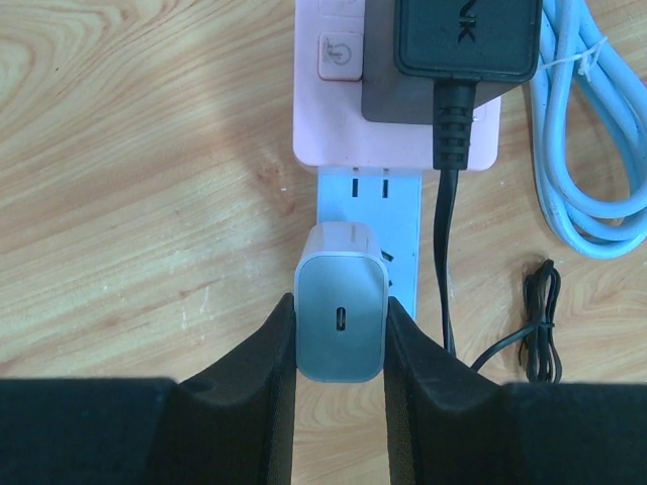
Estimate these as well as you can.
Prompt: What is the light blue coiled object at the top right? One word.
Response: Cable

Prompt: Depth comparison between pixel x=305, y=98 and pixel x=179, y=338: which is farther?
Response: Pixel x=179, y=338.

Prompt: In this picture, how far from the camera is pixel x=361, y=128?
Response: 4.8 in.

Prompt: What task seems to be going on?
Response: Handling a plug at a power strip

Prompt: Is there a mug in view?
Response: No, there is no mug in view.

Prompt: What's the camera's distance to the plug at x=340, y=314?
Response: 5.0 in.

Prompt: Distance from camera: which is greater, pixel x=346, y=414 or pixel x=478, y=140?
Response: Pixel x=346, y=414.

